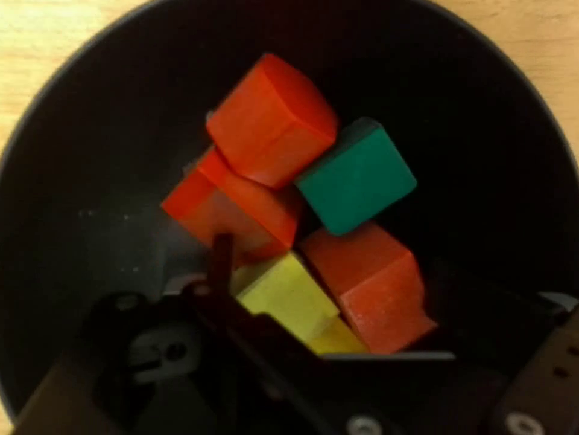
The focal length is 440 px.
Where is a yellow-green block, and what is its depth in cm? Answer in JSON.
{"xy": [275, 287], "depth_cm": 15.0}
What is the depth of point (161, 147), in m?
0.16
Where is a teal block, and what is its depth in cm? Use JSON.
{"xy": [355, 182], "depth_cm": 14.7}
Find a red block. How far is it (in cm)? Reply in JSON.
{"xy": [366, 267], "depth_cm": 15.1}
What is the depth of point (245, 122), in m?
0.14
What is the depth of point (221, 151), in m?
0.15
